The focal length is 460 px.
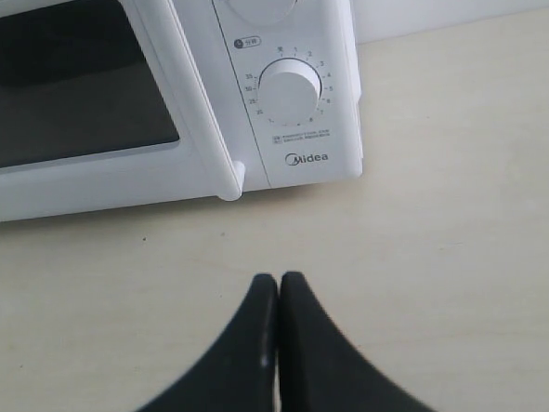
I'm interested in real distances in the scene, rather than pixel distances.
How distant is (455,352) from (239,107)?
226mm

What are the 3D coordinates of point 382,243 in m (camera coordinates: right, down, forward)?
(0.082, 0.028, 0.351)

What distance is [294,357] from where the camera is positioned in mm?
89

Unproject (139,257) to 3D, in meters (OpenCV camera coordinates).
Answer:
(-0.118, 0.045, 0.408)

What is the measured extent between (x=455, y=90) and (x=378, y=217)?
20.8cm

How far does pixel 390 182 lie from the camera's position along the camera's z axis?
401 mm

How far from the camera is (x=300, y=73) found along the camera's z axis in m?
0.316

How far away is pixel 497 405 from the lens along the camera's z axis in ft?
0.809

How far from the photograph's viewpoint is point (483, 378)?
25.9 cm

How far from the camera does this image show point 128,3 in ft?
0.896

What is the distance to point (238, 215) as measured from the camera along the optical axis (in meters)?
0.418

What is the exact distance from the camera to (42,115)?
361 mm

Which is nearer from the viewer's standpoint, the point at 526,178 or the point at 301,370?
the point at 301,370

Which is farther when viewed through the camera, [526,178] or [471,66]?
[471,66]

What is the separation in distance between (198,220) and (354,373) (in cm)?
36.3

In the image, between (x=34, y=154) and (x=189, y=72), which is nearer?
(x=189, y=72)

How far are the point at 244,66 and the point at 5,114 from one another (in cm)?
19.6

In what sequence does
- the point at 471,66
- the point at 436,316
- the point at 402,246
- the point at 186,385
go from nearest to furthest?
the point at 186,385 < the point at 436,316 < the point at 402,246 < the point at 471,66

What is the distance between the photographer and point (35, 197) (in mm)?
409

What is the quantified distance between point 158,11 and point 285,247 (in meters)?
0.197

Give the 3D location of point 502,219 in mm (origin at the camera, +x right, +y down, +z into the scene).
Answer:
(168, 10, 339)

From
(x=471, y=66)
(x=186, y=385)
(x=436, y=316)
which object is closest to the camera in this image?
(x=186, y=385)

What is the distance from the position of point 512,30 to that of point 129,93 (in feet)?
1.571
